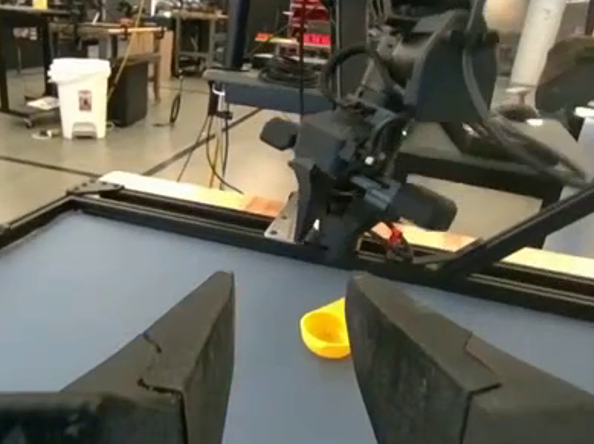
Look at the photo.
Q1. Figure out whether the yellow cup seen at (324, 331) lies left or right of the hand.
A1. Right, I think.

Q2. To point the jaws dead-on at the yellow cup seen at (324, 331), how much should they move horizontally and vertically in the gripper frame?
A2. The gripper should go 60 millimetres right and 210 millimetres down.

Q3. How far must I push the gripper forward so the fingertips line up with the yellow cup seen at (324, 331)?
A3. It's 294 millimetres.

